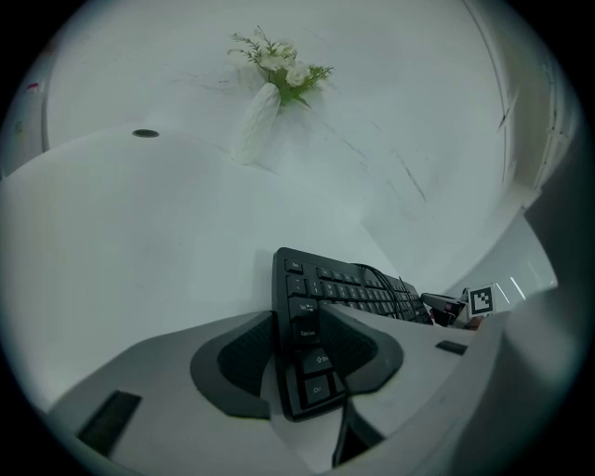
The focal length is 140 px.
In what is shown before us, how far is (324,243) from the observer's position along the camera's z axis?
30.8 cm

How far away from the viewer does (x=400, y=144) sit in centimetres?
39.7

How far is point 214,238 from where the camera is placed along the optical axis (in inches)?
6.56

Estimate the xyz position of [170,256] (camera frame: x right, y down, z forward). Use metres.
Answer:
(-0.136, 0.019, 0.119)

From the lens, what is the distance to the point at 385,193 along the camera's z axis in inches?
21.10

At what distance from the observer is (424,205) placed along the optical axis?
0.621m

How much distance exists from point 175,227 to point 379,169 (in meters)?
0.615

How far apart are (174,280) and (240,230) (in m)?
0.113

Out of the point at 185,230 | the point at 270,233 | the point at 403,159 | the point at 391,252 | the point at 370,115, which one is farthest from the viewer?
the point at 391,252

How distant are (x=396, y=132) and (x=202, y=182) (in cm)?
61.0

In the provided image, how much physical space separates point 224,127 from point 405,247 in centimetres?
117.3

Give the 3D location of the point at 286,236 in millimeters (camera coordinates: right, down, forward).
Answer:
(-21, -3, 251)

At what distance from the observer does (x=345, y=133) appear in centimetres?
36.6

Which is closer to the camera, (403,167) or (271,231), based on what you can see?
(271,231)

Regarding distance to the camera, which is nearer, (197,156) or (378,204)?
(197,156)

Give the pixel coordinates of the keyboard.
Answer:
[344,288]

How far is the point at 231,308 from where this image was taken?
0.127m

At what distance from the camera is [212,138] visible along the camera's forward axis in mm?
317
